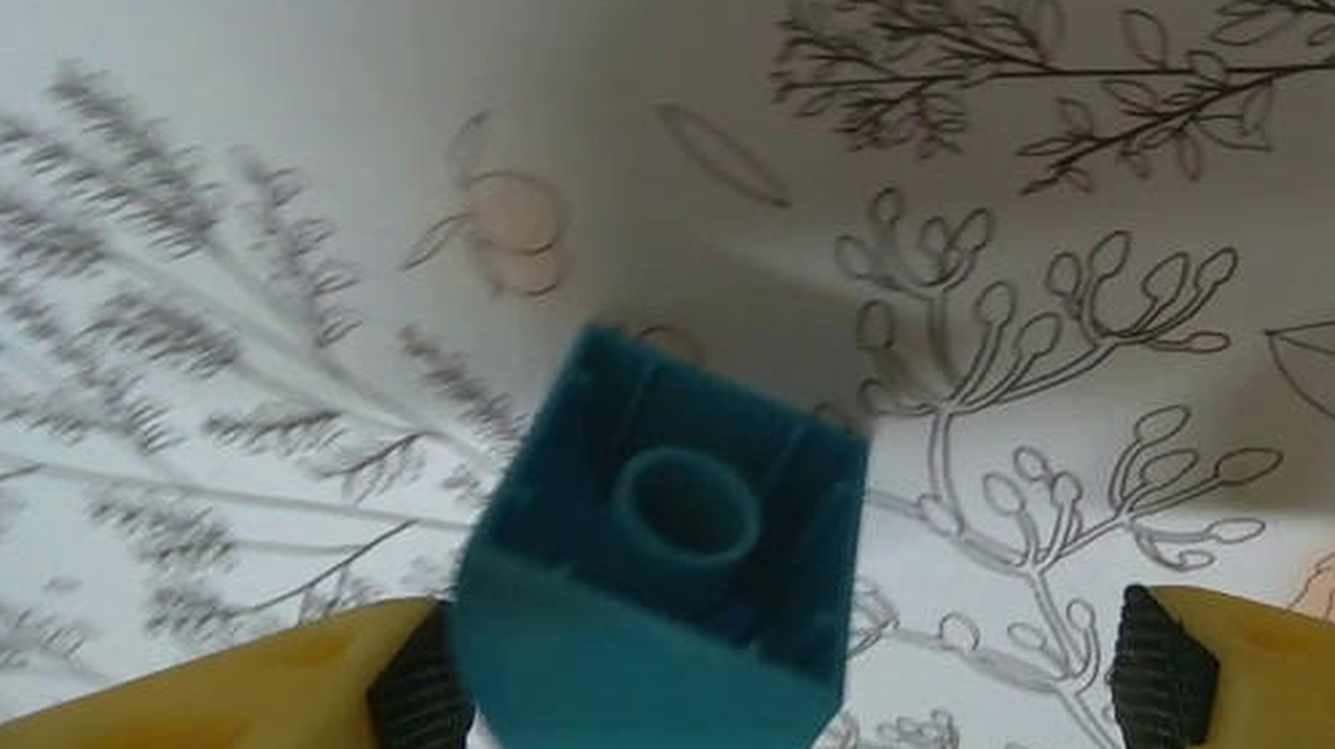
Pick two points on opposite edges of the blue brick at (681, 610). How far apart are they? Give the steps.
Physical size ≈ 3.1 cm
Endpoints: (480, 522), (842, 682)
Size in pixels = √((842 − 480)² + (682 − 522)²) = 396 px
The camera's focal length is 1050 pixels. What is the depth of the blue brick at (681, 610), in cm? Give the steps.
Depth = focal length × physical size / size in pixels = 1050 × 3.1 / 396 = 8.2 cm
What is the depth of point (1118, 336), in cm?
9.7
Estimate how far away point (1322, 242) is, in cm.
9.0
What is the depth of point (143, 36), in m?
0.096
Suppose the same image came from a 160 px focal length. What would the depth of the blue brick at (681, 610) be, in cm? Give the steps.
Depth = focal length × physical size / size in pixels = 160 × 3.1 / 396 = 1.3 cm
